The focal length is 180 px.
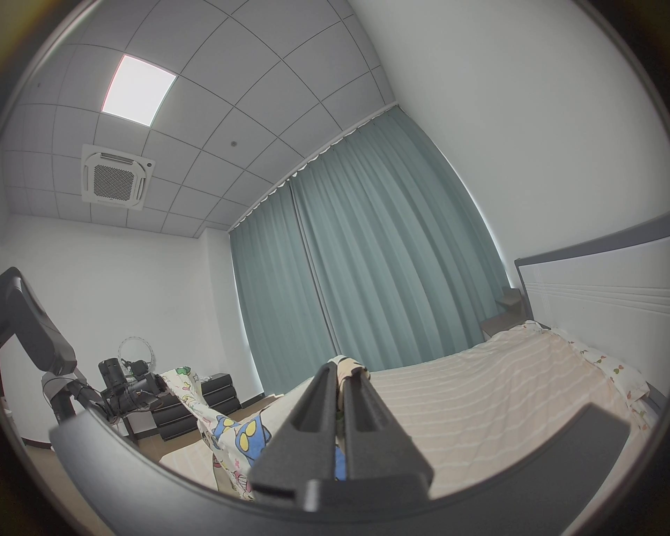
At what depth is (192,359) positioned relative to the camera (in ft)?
6.653

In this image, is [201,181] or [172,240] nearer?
[201,181]

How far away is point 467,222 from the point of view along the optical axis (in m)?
1.312

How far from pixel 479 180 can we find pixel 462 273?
2.465ft

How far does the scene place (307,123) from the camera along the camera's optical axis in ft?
5.448

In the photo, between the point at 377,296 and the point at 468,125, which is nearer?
the point at 468,125

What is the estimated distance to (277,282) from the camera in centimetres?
232.3

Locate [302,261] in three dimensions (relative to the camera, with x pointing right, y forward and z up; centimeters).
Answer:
(-38.9, 212.7, 7.6)

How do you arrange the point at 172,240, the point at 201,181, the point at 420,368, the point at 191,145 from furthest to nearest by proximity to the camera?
the point at 172,240 > the point at 201,181 > the point at 191,145 > the point at 420,368

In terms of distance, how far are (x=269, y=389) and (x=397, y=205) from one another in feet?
9.960

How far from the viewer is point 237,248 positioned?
2888 millimetres

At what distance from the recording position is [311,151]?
2.074m

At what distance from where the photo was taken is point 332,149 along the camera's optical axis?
6.667ft

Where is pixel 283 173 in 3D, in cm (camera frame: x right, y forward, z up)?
(-72.0, 229.2, 132.1)

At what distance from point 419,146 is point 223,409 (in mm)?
3944

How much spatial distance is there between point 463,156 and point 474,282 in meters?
1.000

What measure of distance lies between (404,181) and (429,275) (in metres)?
0.921

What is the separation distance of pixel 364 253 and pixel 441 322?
3.100 ft

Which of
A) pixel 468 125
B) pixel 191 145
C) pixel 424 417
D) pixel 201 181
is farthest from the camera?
pixel 201 181

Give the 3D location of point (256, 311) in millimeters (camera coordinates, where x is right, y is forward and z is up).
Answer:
(-1172, 2529, -638)

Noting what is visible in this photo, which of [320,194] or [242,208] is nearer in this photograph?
[320,194]

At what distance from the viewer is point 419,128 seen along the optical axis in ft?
4.925

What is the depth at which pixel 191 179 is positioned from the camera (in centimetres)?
172.8
